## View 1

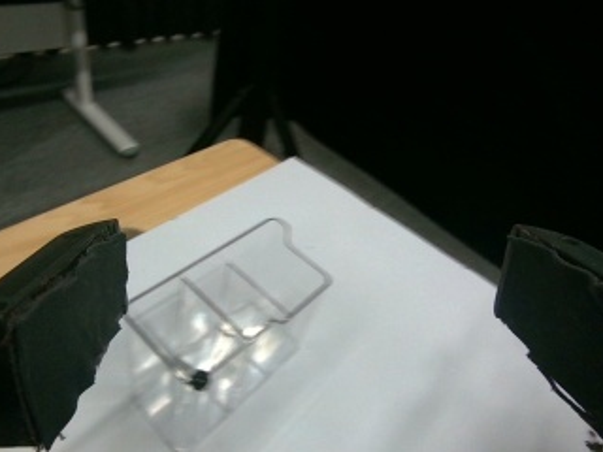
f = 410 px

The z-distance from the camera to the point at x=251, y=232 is 0.28 m.
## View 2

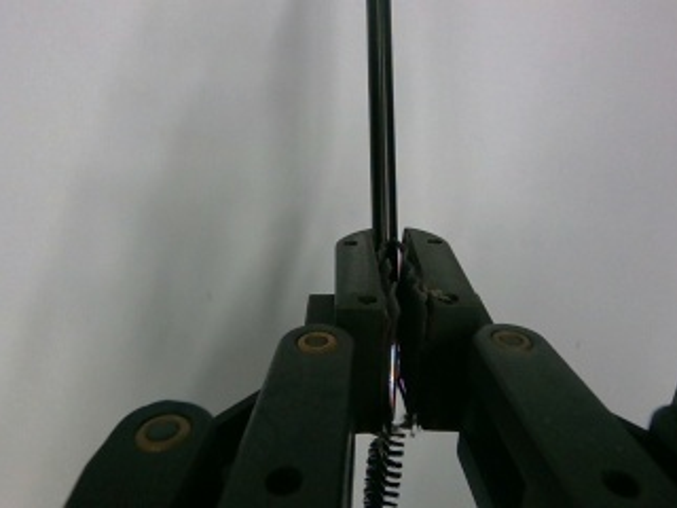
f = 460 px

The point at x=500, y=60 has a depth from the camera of 0.17 m.
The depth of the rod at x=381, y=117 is 0.10 m.
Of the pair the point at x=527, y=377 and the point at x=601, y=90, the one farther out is the point at x=601, y=90.
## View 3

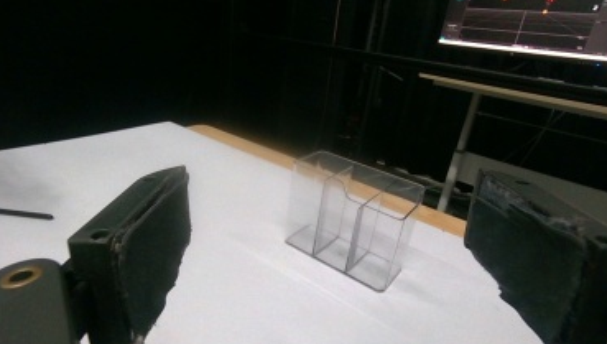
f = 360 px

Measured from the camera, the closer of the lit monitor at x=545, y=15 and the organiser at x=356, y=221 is the organiser.
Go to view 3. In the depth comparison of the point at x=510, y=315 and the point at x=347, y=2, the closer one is the point at x=510, y=315.
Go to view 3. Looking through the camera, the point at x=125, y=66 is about 0.94 m away.
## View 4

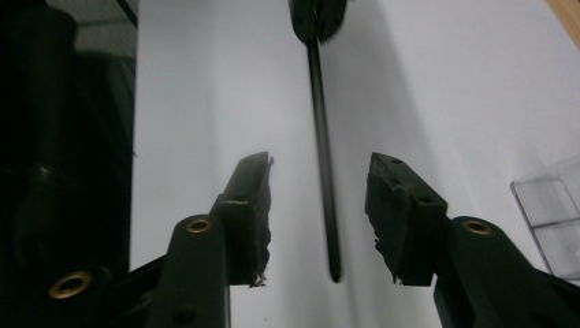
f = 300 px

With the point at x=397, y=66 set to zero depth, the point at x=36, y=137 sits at -0.11 m.
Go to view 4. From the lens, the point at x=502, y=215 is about 0.26 m away.
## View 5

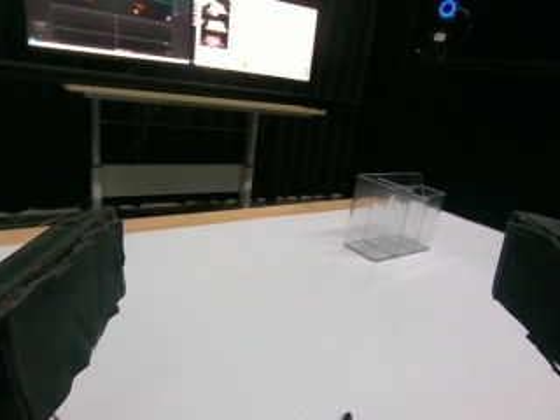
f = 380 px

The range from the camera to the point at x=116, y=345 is 0.28 m.
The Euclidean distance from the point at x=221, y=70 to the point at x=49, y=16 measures 0.71 m.
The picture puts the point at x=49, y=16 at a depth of 1.36 m.
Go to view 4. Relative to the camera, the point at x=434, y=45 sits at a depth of 0.33 m.
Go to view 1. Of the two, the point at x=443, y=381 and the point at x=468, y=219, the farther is the point at x=468, y=219.
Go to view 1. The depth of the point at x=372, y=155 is 1.48 m.
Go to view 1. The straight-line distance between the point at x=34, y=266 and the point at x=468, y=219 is 1.44 m.
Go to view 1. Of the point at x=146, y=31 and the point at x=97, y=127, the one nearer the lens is the point at x=97, y=127.
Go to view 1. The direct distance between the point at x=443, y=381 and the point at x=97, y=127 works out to 1.53 m.
